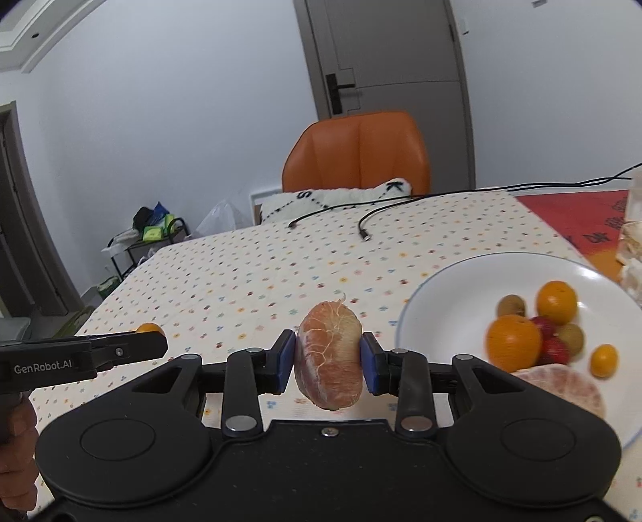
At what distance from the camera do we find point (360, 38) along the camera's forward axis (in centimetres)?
128.5

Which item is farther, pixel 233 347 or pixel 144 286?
pixel 144 286

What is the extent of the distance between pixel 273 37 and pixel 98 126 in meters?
1.370

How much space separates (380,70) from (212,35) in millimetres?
1001

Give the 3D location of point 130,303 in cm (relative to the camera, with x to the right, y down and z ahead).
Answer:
(-30.5, 5.9, 38.3)

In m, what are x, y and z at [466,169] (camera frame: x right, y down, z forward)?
(0.821, -0.578, 1.623)

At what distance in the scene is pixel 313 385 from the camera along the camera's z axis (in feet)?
0.376

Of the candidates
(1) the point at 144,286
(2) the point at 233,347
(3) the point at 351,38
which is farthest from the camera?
(3) the point at 351,38

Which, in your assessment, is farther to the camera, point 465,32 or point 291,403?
point 465,32

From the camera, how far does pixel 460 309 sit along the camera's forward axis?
23.0 cm

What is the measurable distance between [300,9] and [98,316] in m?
1.714

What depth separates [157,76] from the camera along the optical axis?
1.363 metres

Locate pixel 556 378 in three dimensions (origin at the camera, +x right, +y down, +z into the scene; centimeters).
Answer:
(14.0, 7.0, 13.7)

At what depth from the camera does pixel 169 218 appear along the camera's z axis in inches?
66.84

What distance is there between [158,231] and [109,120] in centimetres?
92.3

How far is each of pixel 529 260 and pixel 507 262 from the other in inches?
0.89

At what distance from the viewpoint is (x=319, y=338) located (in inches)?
4.83

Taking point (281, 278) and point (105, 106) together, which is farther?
point (105, 106)

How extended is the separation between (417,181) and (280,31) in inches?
50.84

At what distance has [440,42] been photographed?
1.260 m

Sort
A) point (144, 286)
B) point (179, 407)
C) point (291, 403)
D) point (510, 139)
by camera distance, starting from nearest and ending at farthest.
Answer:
1. point (179, 407)
2. point (291, 403)
3. point (144, 286)
4. point (510, 139)

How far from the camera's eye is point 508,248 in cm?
32.1

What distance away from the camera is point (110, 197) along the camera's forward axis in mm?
1743
